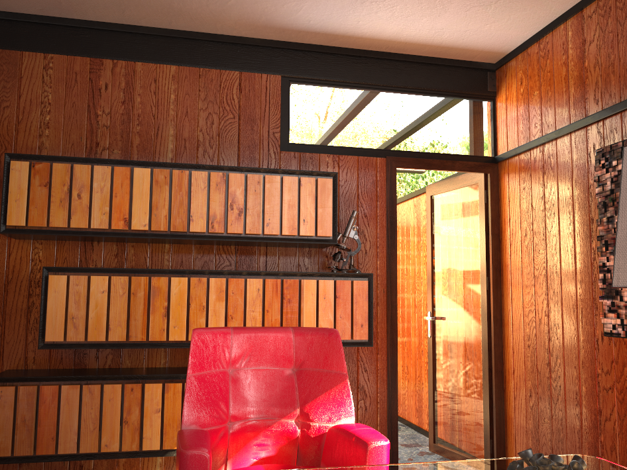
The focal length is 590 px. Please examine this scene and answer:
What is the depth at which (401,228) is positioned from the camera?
5300 mm

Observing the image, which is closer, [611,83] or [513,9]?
[611,83]

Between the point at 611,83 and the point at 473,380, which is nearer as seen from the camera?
the point at 611,83

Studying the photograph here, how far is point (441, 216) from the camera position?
420 cm

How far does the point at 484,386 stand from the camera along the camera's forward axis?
12.0 ft

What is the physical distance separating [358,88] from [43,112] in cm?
180

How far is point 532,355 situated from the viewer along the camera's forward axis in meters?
3.31

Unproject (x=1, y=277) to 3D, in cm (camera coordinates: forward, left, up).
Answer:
(301, 161, -22)

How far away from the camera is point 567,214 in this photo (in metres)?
3.05

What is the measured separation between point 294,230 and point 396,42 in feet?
4.36

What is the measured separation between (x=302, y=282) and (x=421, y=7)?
1560mm

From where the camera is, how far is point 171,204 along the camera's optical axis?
2933mm

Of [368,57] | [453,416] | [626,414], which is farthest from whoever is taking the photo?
[453,416]

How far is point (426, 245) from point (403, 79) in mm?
1571

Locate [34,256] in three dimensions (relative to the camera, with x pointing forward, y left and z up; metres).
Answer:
(3.06, 1.46, -0.11)

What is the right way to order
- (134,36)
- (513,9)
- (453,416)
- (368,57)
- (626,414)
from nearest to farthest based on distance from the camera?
1. (626,414)
2. (513,9)
3. (134,36)
4. (368,57)
5. (453,416)

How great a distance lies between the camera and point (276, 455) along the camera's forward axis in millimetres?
2203

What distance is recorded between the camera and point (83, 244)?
123 inches

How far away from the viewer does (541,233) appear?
3.26m

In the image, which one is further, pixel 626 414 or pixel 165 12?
pixel 165 12

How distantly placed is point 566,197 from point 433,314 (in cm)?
146

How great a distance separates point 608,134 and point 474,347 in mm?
1612

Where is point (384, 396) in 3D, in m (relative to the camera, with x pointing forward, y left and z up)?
(3.41, -0.41, -0.94)
